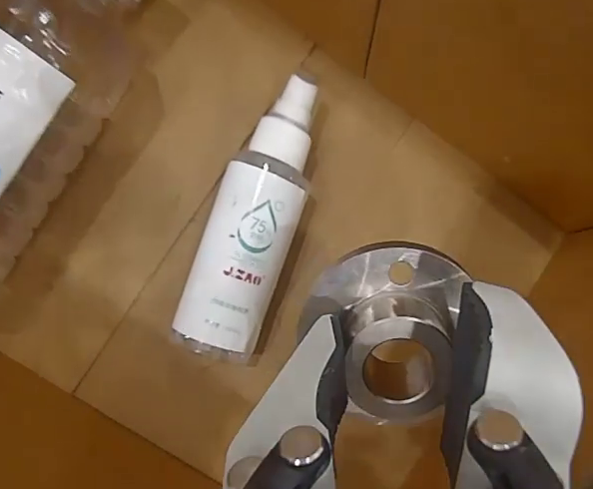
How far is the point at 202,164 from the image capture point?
26.6cm

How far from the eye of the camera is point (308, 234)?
26.0cm

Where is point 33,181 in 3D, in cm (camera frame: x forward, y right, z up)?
(23.7, -11.2, 2.5)

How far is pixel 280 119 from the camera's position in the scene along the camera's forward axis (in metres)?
0.241

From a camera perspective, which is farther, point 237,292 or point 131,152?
point 131,152

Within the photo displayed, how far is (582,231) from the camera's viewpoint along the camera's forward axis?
9.09 inches

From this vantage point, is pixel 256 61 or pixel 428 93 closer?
pixel 428 93

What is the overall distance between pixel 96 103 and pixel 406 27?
0.142 metres

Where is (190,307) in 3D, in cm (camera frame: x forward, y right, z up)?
(22.9, -4.9, -3.0)

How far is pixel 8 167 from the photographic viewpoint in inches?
8.52

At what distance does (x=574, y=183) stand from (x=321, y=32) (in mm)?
139

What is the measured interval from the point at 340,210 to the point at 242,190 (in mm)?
55

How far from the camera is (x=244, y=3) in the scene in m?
0.268

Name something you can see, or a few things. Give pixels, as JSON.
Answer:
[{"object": "shiny flanged steel ring", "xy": [382, 284]}]

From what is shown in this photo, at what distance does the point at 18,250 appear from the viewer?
252 millimetres

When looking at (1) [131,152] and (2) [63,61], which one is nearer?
(2) [63,61]

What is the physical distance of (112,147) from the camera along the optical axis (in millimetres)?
267

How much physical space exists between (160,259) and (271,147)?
8.2 centimetres
